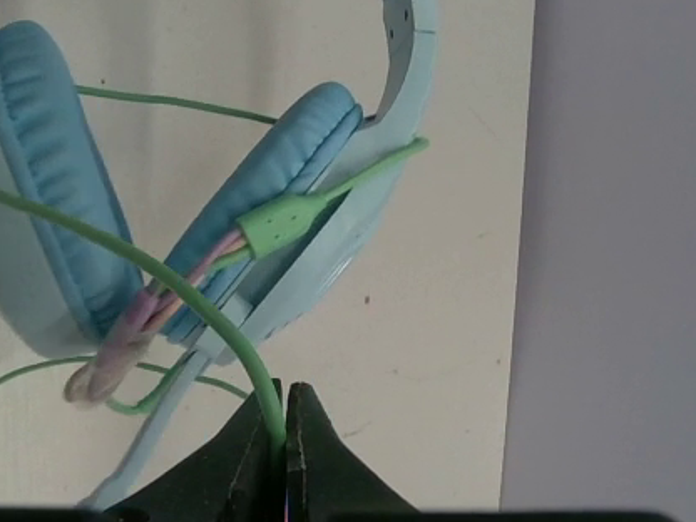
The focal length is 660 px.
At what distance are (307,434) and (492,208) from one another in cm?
57.0

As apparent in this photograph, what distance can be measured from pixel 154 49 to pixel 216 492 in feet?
1.241

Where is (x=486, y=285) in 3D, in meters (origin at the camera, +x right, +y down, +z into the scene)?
(0.134, 0.025, 0.650)

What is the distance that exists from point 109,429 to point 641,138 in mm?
515

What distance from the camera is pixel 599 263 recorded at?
0.636 metres

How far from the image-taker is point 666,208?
23.44 inches

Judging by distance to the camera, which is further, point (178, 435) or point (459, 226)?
point (459, 226)

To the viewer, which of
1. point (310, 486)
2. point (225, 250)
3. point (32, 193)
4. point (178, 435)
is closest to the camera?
point (310, 486)

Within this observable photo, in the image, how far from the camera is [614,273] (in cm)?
62.5

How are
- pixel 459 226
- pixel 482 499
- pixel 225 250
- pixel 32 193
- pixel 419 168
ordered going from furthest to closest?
pixel 482 499, pixel 459 226, pixel 419 168, pixel 225 250, pixel 32 193

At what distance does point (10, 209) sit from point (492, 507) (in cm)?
61.2

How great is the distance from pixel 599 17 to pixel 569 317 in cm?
28.4

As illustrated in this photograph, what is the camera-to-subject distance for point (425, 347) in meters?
0.591

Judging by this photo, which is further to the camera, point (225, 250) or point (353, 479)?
point (225, 250)

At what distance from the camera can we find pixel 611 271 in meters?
0.627

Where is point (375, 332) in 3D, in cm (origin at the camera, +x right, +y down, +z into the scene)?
(2.2, 6.0, 54.7)

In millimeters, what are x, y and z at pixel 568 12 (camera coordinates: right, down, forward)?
(214, -241, 672)

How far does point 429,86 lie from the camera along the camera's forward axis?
248 millimetres

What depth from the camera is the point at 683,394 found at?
575 mm

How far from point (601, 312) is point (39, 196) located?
55.5 cm

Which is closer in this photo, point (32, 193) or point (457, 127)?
point (32, 193)

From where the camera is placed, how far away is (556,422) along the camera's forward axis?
0.658 m

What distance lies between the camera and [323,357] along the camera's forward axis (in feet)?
1.671
